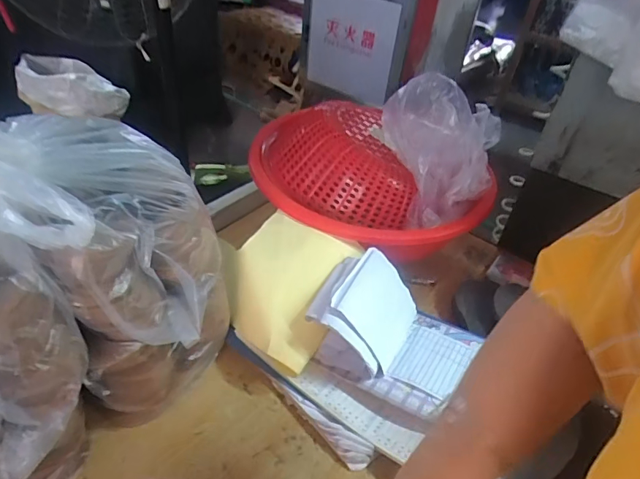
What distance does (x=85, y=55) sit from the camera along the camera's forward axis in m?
1.820

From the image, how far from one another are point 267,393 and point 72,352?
23.9 centimetres

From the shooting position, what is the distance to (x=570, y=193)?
774 mm

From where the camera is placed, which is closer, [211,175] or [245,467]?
[245,467]

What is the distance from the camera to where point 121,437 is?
0.515 metres

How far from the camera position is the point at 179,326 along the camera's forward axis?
1.587 feet

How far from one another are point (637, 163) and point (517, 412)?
52.7 centimetres

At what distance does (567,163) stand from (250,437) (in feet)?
1.955

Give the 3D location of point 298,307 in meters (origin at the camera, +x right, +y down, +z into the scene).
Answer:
(-0.029, 0.093, 0.622)

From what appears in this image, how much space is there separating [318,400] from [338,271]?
160 millimetres

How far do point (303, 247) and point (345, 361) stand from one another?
16.3 centimetres

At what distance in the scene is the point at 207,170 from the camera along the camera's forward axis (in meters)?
1.820

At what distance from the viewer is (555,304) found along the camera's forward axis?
1.028 ft

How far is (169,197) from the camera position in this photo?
477mm

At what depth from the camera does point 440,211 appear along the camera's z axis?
2.343 feet

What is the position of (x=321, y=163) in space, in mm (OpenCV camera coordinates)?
(2, -112, 675)

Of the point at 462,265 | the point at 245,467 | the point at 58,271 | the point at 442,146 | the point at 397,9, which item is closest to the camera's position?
the point at 58,271

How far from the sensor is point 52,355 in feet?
1.294

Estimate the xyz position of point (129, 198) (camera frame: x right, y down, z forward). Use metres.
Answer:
(-0.189, -0.040, 0.453)

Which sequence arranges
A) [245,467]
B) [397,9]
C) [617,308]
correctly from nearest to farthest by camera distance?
[617,308] < [245,467] < [397,9]

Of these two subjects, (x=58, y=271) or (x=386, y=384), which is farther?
(x=386, y=384)

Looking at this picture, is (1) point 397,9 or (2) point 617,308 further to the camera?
(1) point 397,9

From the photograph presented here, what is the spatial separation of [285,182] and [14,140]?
37.1cm
